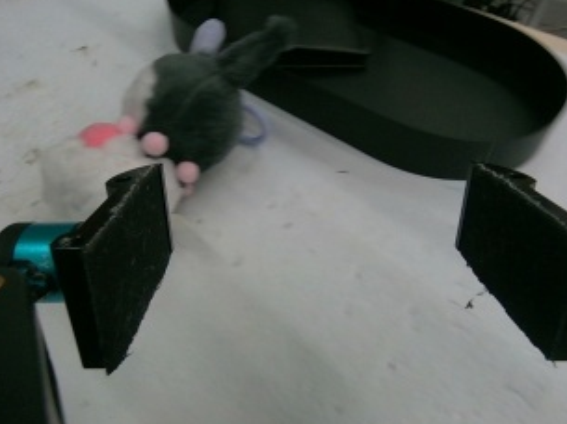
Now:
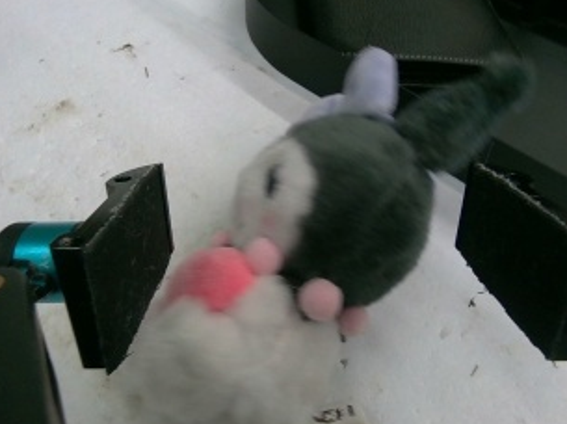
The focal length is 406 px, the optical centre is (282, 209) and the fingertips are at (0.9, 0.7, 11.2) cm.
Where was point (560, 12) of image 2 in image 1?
[405, 19]
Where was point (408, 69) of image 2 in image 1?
[288, 58]
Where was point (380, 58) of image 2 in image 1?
[213, 23]
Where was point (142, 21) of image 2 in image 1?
[95, 32]
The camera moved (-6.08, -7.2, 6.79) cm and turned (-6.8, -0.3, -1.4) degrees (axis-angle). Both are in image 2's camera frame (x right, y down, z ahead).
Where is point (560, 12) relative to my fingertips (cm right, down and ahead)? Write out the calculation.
In image 1: (405, 19)
Lens distortion: small
Corrected for the turn = (405, 19) rotated by (6.8, 0.3, 1.4) degrees = (421, -40)
Disparity in x = 421 - 560 = -139 px
Pixels from centre = 421 - 282 = 139 px
Depth = (focal length · move right - pixels from centre · move ahead) / disparity = (406 · (-6.08) - 139 · 6.79) / (-139) = (-2468.48 - 943.81) / (-139) = -3412.29 / (-139) = 24.5 cm
Right of the camera ≈ 17.0 cm
Down from the camera ≈ -12.1 cm
Offset = (right, down, depth) - fingertips = (17.0, -12.1, 24.5) - (0.9, 0.7, 11.2) = (16.1, -12.8, 13.3) cm
Between the fingers? no
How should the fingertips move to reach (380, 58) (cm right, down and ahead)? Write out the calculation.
In image 1: (213, 23)
Lens distortion: small
Corrected for the turn = (213, 23) rotated by (6.8, 0.3, 1.4) degrees = (216, -41)
Disparity in x = 216 - 380 = -164 px
Pixels from centre = 216 - 282 = -66 px
Depth = (focal length · move right - pixels from centre · move ahead) / disparity = (406 · (-6.08) - (-66) · 6.79) / (-164) = (-2468.48 - (-448.14)) / (-164) = -2020.34 / (-164) = 12.3 cm
Right of the camera = (x - centre x) · depth / focal length = (380 - 282) · 12.3 / 406 = 3.0 cm
Down from the camera = (y - centre y) · depth / focal length = (58 - 209) · 12.3 / 406 = -4.6 cm
Offset = (right, down, depth) - fingertips = (3.0, -4.6, 12.3) - (0.9, 0.7, 11.2) = (2.1, -5.3, 1.1) cm
Between the fingers? no
